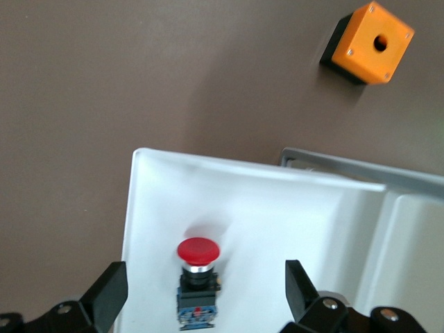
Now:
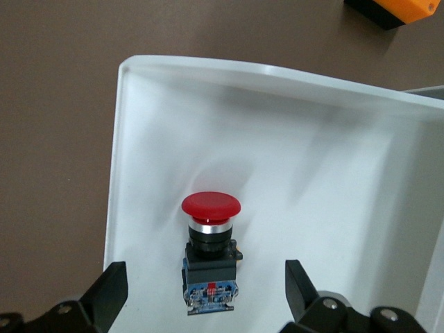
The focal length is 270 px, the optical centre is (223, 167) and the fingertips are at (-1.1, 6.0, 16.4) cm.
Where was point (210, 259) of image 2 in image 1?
[197, 290]
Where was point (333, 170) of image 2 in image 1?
[293, 221]
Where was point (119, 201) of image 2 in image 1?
[130, 244]
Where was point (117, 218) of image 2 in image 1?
[128, 256]
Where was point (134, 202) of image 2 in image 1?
[141, 245]
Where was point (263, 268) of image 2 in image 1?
[237, 296]
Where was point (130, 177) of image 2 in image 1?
[139, 228]
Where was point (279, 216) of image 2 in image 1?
[251, 256]
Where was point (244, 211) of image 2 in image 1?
[223, 253]
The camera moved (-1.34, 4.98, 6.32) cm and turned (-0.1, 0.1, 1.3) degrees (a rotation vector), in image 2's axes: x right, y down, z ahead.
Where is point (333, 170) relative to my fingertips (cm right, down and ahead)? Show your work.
Match in image 1: (293, 221)
Lens distortion: small
Corrected for the turn = (293, 221) rotated by (0.1, -0.1, -1.3) degrees = (294, 219)
Disparity in y = 219 - 170 = 49 px
Pixels from centre = 219 - 167 = 52 px
Depth = (focal length * move down - pixels from centre * move ahead) / disparity = (270 * 4.98 - 52 * 6.32) / 49 = (1344.6 - 328.64) / 49 = 1015.96 / 49 = 20.7 cm
Right of the camera = (x - centre x) * depth / focal length = (333 - 223) * 20.7 / 270 = 8.4 cm
Down from the camera = (y - centre y) * depth / focal length = (170 - 167) * 20.7 / 270 = 0.2 cm
Offset = (right, down, depth) - fingertips = (8.4, 0.2, 20.7) - (-1.1, 6.0, 16.4) = (9.5, -5.8, 4.3) cm
Between the fingers? no
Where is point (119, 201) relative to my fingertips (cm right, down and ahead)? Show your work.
Match in image 1: (130, 244)
Lens distortion: small
Corrected for the turn = (130, 244) rotated by (0.1, -0.1, -1.3) degrees = (131, 246)
Disparity in y = 246 - 201 = 45 px
Pixels from centre = 246 - 167 = 79 px
Depth = (focal length * move down - pixels from centre * move ahead) / disparity = (270 * 4.98 - 79 * 6.32) / 45 = (1344.6 - 499.28) / 45 = 845.32 / 45 = 18.8 cm
Right of the camera = (x - centre x) * depth / focal length = (119 - 223) * 18.8 / 270 = -7.2 cm
Down from the camera = (y - centre y) * depth / focal length = (201 - 167) * 18.8 / 270 = 2.4 cm
Offset = (right, down, depth) - fingertips = (-7.2, 2.4, 18.8) - (-1.1, 6.0, 16.4) = (-6.1, -3.6, 2.4) cm
Between the fingers? no
